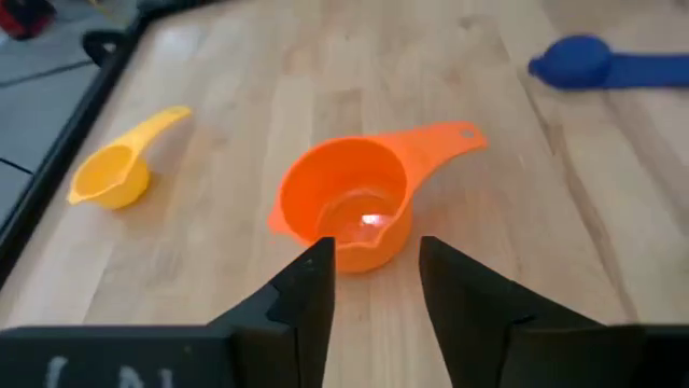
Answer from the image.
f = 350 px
### If the yellow cup located at (x=111, y=177) and the orange cup located at (x=352, y=181) were accidentally swapped, on which side of the orange cup located at (x=352, y=181) would the yellow cup located at (x=111, y=177) then be, left or right?
Right.

### Would pushing the yellow cup located at (x=111, y=177) toward the orange cup located at (x=352, y=181) send it rightward in this image?
Yes.

